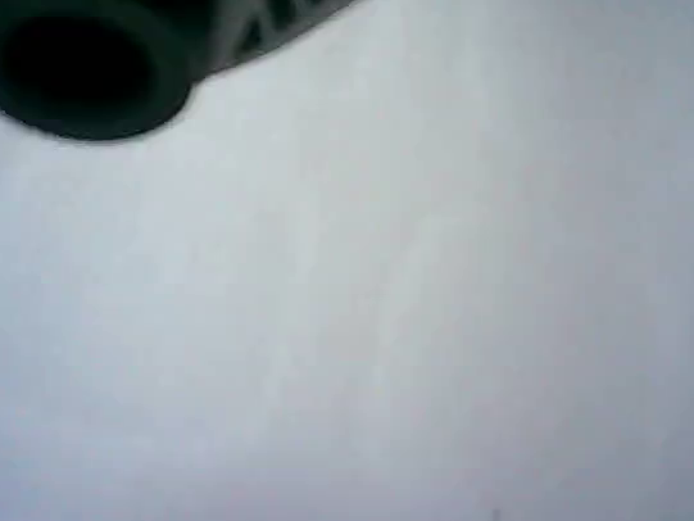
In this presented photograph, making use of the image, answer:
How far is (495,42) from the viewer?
8.59 inches

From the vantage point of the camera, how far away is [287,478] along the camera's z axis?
26.1 centimetres

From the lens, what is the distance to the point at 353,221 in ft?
0.772

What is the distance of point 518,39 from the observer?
21.8 centimetres

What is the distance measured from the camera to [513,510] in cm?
26.1

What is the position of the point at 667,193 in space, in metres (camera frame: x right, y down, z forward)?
(0.128, -0.027, 0.228)

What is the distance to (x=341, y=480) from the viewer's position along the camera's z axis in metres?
0.261

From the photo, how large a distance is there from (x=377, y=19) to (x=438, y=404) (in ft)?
0.525

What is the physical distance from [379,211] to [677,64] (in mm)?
128

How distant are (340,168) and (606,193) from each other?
0.107 metres

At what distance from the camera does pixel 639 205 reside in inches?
9.03

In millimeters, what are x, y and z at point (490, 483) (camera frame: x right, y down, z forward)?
(64, 99, 259)

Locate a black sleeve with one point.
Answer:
(68,57)

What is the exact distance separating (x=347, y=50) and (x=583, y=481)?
0.210 meters

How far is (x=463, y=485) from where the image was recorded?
25.9cm
